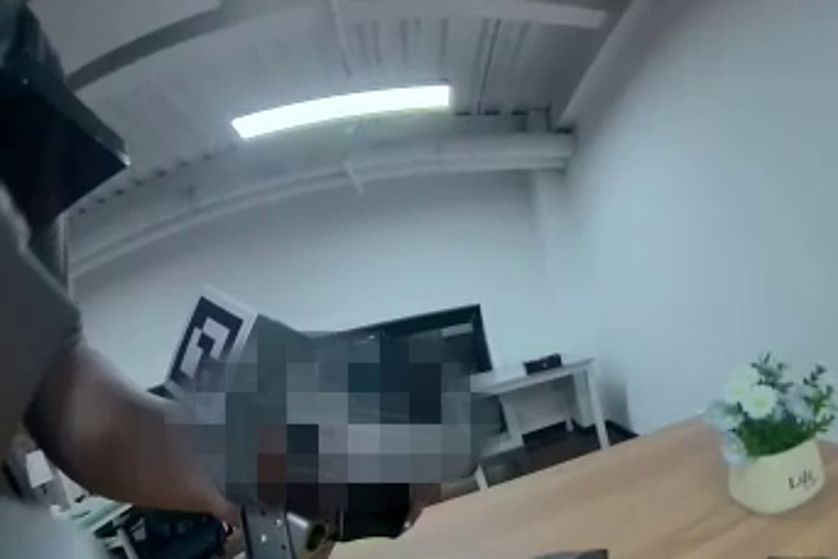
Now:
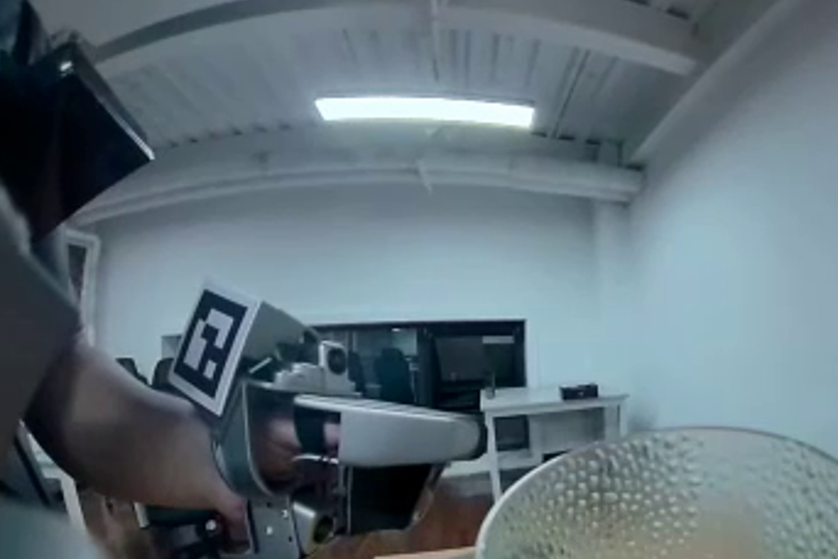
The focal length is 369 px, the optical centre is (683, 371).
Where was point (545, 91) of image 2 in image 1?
[461, 69]
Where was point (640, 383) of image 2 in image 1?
[604, 345]
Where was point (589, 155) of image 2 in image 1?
[517, 126]
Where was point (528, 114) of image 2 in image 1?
[444, 92]
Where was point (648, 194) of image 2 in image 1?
[581, 156]
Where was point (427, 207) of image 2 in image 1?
[362, 207]
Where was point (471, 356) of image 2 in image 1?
[434, 349]
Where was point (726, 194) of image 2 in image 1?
[655, 140]
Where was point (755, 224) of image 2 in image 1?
[687, 164]
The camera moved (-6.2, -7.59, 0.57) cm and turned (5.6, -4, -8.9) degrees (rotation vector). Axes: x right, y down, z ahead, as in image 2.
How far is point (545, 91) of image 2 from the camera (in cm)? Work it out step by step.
Match in image 1: (461, 69)
Lens distortion: too large to triangulate
Depth by eye ≈ 203.9 cm
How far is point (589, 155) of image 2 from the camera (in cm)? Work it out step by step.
Match in image 1: (517, 126)
Lens distortion: too large to triangulate
Depth by eye ≈ 279.6 cm
